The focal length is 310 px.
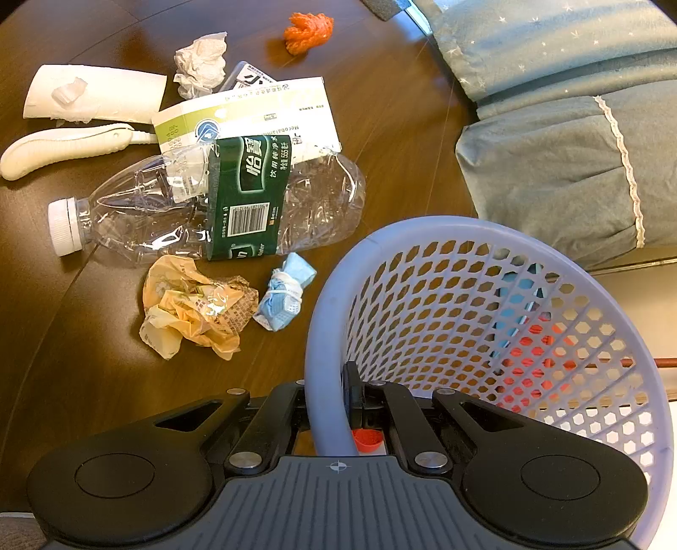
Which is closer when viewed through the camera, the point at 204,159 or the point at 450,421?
the point at 450,421

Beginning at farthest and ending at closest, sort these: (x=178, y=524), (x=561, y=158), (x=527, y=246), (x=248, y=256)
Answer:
(x=561, y=158) → (x=248, y=256) → (x=527, y=246) → (x=178, y=524)

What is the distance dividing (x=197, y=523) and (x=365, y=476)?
0.030m

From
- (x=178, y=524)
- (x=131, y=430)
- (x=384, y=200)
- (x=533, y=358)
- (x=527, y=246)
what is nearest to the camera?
(x=178, y=524)

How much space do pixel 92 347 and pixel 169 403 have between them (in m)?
0.069

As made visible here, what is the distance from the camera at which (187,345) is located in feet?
0.716

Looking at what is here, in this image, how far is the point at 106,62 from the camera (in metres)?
0.168

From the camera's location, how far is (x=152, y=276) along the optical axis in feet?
0.641

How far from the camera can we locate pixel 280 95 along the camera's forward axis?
0.204m

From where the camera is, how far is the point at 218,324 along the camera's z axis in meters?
0.208

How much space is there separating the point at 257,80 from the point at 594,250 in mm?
635

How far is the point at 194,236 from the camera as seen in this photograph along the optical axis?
21.1 centimetres

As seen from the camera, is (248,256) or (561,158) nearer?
(248,256)

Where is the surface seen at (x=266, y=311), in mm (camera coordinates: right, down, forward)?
(-49, 10, 242)

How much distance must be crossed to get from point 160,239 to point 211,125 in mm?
84

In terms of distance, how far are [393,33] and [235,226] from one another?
23.01 inches

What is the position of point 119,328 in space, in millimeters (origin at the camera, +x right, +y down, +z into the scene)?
(-143, 21, 188)

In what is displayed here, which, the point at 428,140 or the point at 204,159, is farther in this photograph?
the point at 428,140

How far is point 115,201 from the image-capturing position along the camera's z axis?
0.539 ft

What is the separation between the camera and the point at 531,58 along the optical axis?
0.496 meters

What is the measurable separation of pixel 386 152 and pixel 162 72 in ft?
0.942

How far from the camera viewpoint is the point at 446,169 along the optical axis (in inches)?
19.90

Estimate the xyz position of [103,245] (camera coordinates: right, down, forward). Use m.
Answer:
(-0.145, -0.033, 0.170)
